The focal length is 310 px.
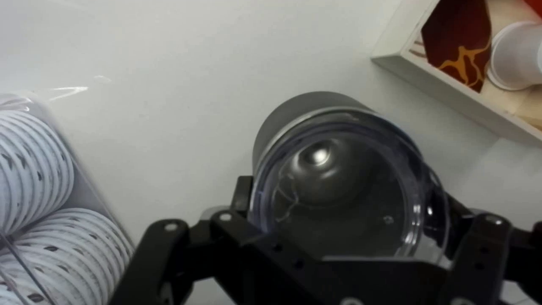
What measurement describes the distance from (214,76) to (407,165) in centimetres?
16.1

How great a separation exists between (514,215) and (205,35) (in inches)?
12.08

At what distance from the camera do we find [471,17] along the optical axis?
228 millimetres

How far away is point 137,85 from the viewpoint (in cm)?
25.0

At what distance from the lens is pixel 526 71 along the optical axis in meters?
0.213

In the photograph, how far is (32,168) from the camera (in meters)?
0.222

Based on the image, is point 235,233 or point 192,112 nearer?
point 235,233

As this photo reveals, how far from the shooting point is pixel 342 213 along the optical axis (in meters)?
0.188

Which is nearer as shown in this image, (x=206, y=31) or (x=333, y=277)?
(x=333, y=277)

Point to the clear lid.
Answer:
[338,191]

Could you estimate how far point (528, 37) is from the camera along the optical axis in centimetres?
21.2

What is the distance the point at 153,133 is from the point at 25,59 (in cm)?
11.3

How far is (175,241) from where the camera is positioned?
0.102 meters

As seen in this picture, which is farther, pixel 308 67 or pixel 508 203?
pixel 508 203

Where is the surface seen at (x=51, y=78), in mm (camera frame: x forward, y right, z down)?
(249, -177, -61)

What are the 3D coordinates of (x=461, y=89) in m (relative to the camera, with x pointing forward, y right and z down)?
(0.192, 0.117, -0.040)

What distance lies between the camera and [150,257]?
0.093 m

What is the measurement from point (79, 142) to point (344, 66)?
0.748ft
